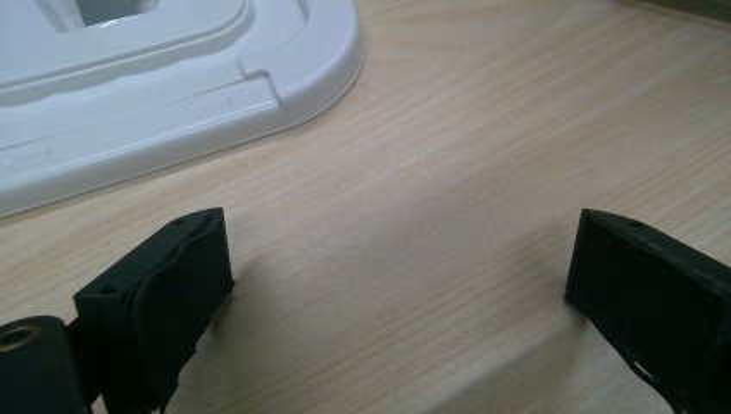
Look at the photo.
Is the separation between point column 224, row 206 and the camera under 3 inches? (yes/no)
No.
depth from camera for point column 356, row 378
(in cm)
8.9 centimetres.
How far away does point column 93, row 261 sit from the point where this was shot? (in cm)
10.3 centimetres.
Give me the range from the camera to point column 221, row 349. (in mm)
92 millimetres.
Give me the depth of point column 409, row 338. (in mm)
93 millimetres.
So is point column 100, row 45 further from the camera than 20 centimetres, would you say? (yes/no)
No.
